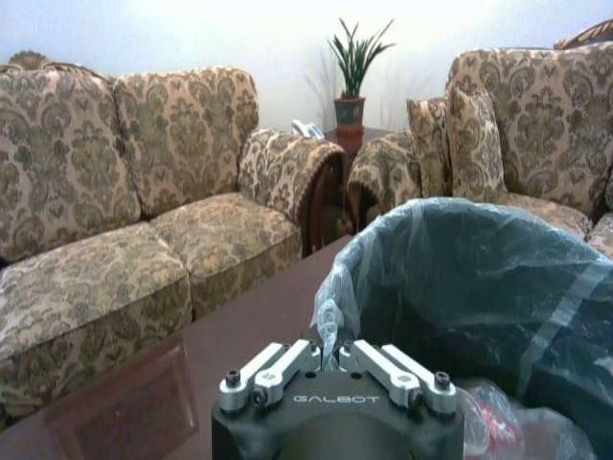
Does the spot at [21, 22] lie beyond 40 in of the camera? yes
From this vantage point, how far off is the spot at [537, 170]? It's roughly 1486 mm from the lens.
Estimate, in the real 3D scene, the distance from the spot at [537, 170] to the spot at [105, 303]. My estimate is 1863 mm.
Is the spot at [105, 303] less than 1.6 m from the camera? yes
